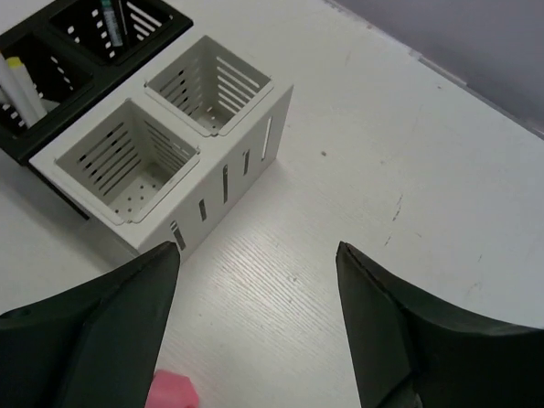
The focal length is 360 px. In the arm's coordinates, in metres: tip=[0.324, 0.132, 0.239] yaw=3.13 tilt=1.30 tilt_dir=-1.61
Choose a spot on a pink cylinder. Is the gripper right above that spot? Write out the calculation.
Pink cylinder: pixel (173, 401)
Spot straight below the gripper: (242, 318)
Gap right in the image: about -0.054 m
Gap up in the image: about -0.071 m
Image right, in the arm's axes = (cos(yaw), sin(yaw)) = (cos(3.13), sin(3.13)) = (-1.000, 0.012)
Image up, in the arm's axes = (-sin(yaw), cos(yaw)) = (-0.012, -1.000)
Move = gap right * image right + gap up * image up = -0.054 * (-1.000, 0.012) + (-0.071) * (-0.012, -1.000) = (0.055, 0.070) m
Goal = tip + move = (0.324, 0.132) + (0.055, 0.070) = (0.379, 0.202) m
Length of the move = sqrt(0.055^2 + 0.070^2) = 0.089 m
Lined up (within 0.02 m)? 0.089 >= 0.02, so no
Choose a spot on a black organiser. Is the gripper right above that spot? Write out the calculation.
Black organiser: pixel (63, 46)
Spot straight below the gripper: (242, 318)
Gap right in the image: about -0.161 m
Gap up in the image: about 0.200 m
Image right, in the arm's axes = (cos(yaw), sin(yaw)) = (cos(3.13), sin(3.13)) = (-1.000, 0.012)
Image up, in the arm's axes = (-sin(yaw), cos(yaw)) = (-0.012, -1.000)
Move = gap right * image right + gap up * image up = -0.161 * (-1.000, 0.012) + 0.200 * (-0.012, -1.000) = (0.159, -0.202) m
Goal = tip + move = (0.324, 0.132) + (0.159, -0.202) = (0.483, -0.070) m
Length of the move = sqrt(0.159^2 + (-0.202)^2) = 0.257 m
Lined up (within 0.02 m)? 0.257 >= 0.02, so no
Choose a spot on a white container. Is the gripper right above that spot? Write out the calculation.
White container: pixel (165, 155)
Spot straight below the gripper: (242, 318)
Gap right in the image: about -0.081 m
Gap up in the image: about 0.139 m
Image right, in the arm's axes = (cos(yaw), sin(yaw)) = (cos(3.13), sin(3.13)) = (-1.000, 0.012)
Image up, in the arm's axes = (-sin(yaw), cos(yaw)) = (-0.012, -1.000)
Move = gap right * image right + gap up * image up = -0.081 * (-1.000, 0.012) + 0.139 * (-0.012, -1.000) = (0.079, -0.140) m
Goal = tip + move = (0.324, 0.132) + (0.079, -0.140) = (0.403, -0.008) m
Length of the move = sqrt(0.079^2 + (-0.140)^2) = 0.161 m
Lined up (within 0.02 m)? 0.161 >= 0.02, so no
